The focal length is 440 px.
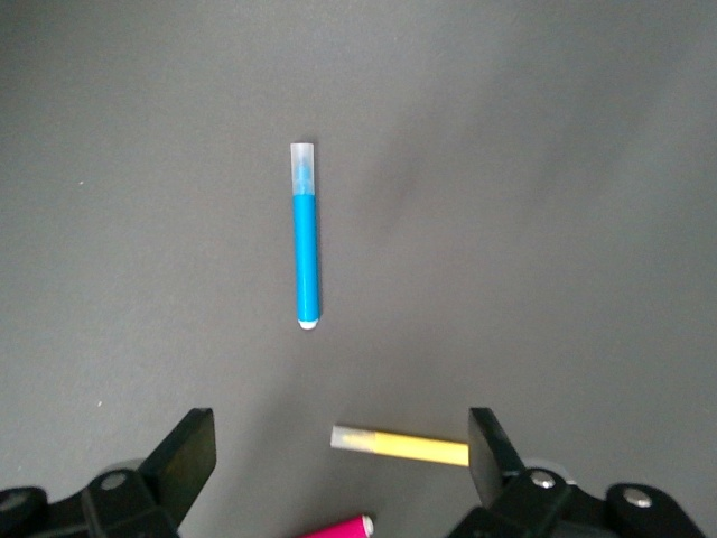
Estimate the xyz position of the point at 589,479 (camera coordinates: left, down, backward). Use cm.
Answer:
(-20.4, 18.6, -38.3)

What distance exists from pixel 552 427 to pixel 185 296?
31.8 centimetres

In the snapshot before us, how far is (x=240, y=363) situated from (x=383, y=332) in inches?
4.41

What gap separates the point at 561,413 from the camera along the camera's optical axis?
36.5cm

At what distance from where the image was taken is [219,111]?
29.0 cm

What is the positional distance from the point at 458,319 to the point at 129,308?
24.6 centimetres

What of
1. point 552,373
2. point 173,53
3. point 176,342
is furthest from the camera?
point 552,373

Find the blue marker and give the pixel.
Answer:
(305,235)

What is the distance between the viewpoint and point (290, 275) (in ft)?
1.05

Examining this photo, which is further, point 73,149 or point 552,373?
point 552,373

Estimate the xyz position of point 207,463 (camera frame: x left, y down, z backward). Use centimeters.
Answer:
(5.2, 6.5, -14.6)

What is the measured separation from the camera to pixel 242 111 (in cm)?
29.1

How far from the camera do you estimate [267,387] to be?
1.103ft

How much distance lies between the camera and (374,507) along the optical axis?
369 millimetres

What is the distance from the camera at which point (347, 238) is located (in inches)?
12.48

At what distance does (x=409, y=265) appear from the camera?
0.33 metres

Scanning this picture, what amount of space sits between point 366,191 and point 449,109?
81mm

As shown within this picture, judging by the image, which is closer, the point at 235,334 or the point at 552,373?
the point at 235,334
